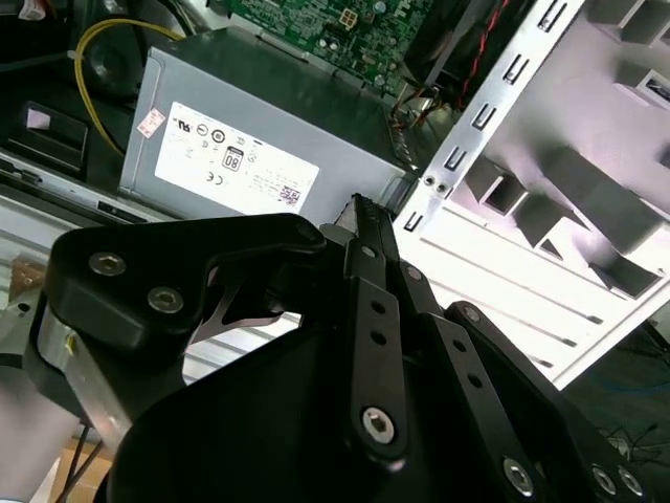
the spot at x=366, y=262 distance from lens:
12 centimetres
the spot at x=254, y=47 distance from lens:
28 centimetres
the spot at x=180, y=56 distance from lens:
19 centimetres
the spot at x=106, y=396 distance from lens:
7 centimetres
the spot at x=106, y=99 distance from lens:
34 centimetres
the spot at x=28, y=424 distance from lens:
38 centimetres
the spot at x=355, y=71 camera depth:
32 centimetres
